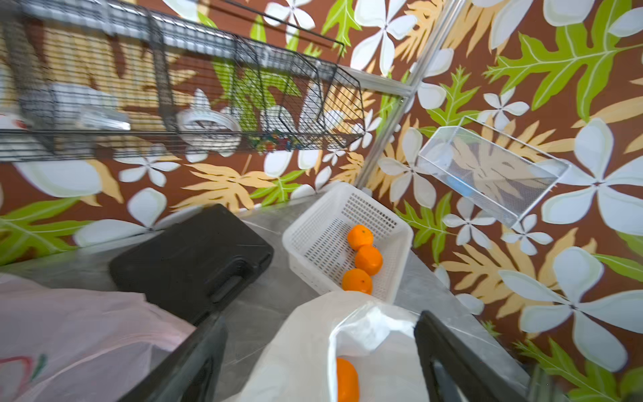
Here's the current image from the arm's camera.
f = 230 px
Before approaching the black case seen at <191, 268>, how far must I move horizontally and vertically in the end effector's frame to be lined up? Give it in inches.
9 in left; 8 in down
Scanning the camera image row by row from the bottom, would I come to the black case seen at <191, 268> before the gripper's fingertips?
no
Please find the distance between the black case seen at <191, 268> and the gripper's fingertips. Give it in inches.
16 in
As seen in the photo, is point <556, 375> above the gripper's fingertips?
no
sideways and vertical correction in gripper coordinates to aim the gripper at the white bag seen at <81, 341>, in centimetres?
26 cm left; 15 cm down
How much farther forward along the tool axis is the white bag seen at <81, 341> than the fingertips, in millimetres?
92 mm
